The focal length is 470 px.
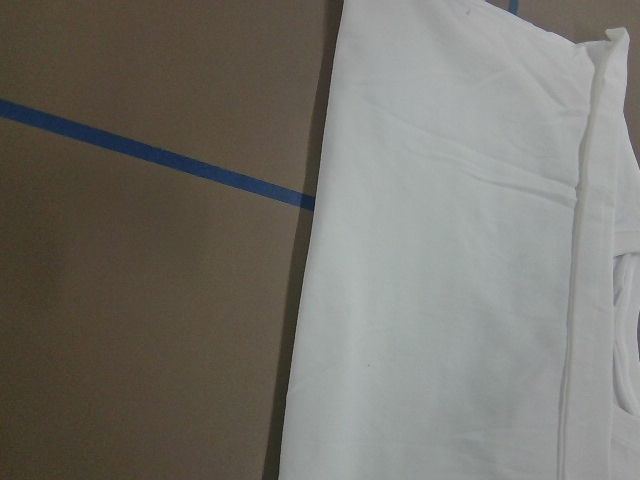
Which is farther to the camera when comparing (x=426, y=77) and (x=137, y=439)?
(x=426, y=77)

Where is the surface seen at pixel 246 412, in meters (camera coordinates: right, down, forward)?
(-0.045, 0.103, 0.282)

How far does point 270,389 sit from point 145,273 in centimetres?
10.4

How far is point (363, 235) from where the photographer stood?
1.067ft

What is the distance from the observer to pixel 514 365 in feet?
1.175

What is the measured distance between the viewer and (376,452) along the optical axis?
0.305 metres

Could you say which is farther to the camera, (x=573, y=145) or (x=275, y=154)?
(x=573, y=145)

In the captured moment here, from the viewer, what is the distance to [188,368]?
0.897 feet

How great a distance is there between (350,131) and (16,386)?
25.6cm

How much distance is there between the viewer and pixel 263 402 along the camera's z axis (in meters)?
0.287

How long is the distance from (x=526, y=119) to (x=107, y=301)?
35.7 centimetres

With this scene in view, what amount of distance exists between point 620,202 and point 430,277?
0.228m

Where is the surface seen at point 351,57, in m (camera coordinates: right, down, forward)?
(0.023, -0.138, 0.345)

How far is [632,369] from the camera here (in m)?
0.407

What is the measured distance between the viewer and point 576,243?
15.77 inches

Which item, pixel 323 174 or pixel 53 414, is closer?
pixel 53 414

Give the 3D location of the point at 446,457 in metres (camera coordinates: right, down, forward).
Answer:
(0.088, 0.150, 0.325)

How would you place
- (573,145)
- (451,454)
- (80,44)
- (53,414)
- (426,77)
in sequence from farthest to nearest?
1. (573,145)
2. (426,77)
3. (451,454)
4. (80,44)
5. (53,414)

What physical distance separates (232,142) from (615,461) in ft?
1.301

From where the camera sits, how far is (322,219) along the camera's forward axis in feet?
1.036

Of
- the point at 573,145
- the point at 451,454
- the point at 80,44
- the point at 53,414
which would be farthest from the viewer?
the point at 573,145

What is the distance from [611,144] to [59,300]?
1.525 feet

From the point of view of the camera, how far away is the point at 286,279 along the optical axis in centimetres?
30.3
